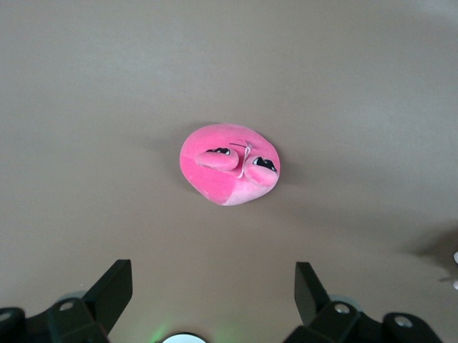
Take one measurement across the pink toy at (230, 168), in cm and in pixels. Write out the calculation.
Physical size ≈ 14.4 cm
Edge pixels: (230, 124), (230, 205)
Size in the image = 205 − 124 = 81 px
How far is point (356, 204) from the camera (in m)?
0.592
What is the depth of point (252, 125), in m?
0.564
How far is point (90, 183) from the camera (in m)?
0.605
